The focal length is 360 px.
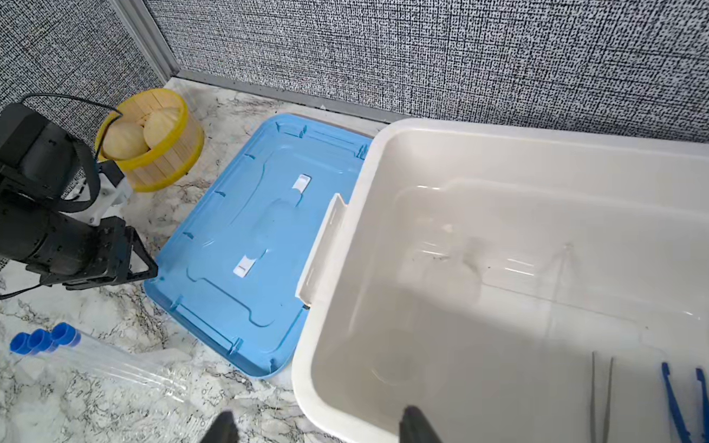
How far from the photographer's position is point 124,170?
52.6 centimetres

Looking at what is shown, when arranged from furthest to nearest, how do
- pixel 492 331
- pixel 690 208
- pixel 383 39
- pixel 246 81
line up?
pixel 246 81, pixel 383 39, pixel 492 331, pixel 690 208

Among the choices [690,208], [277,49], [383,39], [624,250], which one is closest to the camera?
[690,208]

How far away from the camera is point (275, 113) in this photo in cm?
61.2

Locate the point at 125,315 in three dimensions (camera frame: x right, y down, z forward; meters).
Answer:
(-0.313, 0.120, 0.459)

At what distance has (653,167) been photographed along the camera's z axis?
280mm

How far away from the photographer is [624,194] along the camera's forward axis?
305 mm

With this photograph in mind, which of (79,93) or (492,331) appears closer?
(492,331)

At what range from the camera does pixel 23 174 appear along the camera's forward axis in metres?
0.282

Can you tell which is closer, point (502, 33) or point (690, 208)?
point (690, 208)

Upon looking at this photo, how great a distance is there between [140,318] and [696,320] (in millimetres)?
600

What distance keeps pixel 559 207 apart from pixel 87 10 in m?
0.795

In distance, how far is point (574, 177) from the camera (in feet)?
1.002

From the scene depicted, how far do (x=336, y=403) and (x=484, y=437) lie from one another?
18.6 cm

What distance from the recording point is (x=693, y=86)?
414 millimetres

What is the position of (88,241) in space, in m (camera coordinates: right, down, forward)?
(-0.288, 0.021, 0.359)

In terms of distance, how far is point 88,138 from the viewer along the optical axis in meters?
0.669

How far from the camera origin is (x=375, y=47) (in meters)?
0.535

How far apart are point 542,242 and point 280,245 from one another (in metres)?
0.295

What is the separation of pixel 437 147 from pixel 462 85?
24.2cm

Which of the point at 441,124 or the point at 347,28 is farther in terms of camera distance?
the point at 347,28

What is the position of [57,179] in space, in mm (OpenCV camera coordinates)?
(-273, -36, 303)

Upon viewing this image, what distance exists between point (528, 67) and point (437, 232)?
224 mm
